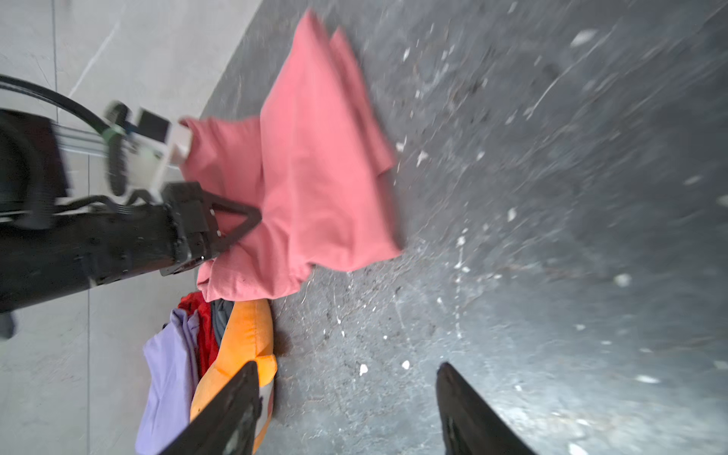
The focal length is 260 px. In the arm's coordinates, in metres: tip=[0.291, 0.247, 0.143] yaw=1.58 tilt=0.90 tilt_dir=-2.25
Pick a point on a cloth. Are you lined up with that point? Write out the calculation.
Cloth: at (302, 162)
Spot straight below the gripper: (467, 306)
Offset right in the picture: about -0.149 m
Offset up in the picture: about 0.124 m
Picture right, in the arm's axes = (cos(yaw), sin(yaw)) = (cos(1.58), sin(1.58)) = (-0.009, 1.000)
Picture up, in the arm's axes = (-sin(yaw), cos(yaw)) = (-1.000, -0.009)
Move = offset right * picture right + offset up * picture up = -0.149 * (-0.009, 1.000) + 0.124 * (-1.000, -0.009) = (-0.123, -0.150) m
New position = tip + move = (0.291, 0.247) + (-0.123, -0.150) = (0.168, 0.097) m
Length of the move = sqrt((-0.123)^2 + (-0.150)^2) = 0.194 m
Lined up (within 0.02 m)? 0.194 >= 0.02, so no
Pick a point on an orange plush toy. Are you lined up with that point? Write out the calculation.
Orange plush toy: at (246, 345)
Spot straight below the gripper: (467, 306)
Offset right in the picture: about -0.253 m
Offset up in the picture: about -0.076 m
Picture right, in the arm's axes = (cos(yaw), sin(yaw)) = (cos(1.58), sin(1.58)) = (-0.009, 1.000)
Picture up, in the arm's axes = (-sin(yaw), cos(yaw)) = (-1.000, -0.009)
Move = offset right * picture right + offset up * picture up = -0.253 * (-0.009, 1.000) + (-0.076) * (-1.000, -0.009) = (0.078, -0.252) m
New position = tip + move = (0.291, 0.247) + (0.078, -0.252) = (0.369, -0.005) m
Length of the move = sqrt(0.078^2 + (-0.252)^2) = 0.264 m
Lined up (within 0.02 m)? 0.264 >= 0.02, so no
